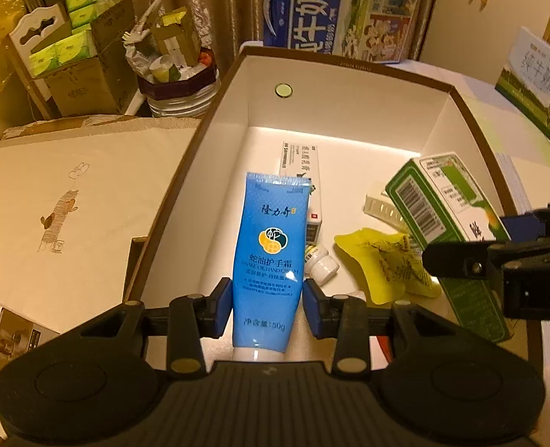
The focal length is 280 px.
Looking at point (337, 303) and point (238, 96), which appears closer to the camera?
point (337, 303)

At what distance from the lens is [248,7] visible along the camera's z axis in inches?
42.60

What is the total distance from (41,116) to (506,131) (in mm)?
1508

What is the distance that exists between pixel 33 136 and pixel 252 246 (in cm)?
117.4

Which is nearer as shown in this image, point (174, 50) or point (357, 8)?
point (357, 8)

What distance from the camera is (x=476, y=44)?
2.230ft

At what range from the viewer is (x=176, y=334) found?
74 mm

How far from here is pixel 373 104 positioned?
289 millimetres

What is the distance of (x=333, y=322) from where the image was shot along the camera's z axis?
0.327 ft

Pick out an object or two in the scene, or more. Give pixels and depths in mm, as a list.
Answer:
- full waste bin [177,76]: 817 mm
- blue hand cream tube [271,240]: 158 mm
- white carton [298,161]: 274 mm
- yellow packet [383,268]: 224 mm
- cream cover [67,202]: 616 mm
- small white bottle [322,268]: 228 mm

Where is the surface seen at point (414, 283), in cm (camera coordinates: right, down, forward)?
(12.4, 5.4, 22.8)

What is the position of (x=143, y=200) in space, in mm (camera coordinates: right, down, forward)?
(-314, -54, 630)

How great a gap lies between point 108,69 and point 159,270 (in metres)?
0.913

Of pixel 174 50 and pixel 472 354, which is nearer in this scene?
pixel 472 354

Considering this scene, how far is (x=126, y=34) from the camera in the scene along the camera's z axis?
26.73 inches

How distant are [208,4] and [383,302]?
1.515 metres

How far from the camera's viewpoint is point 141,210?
2.022ft

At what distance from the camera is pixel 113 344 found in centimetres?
6.3
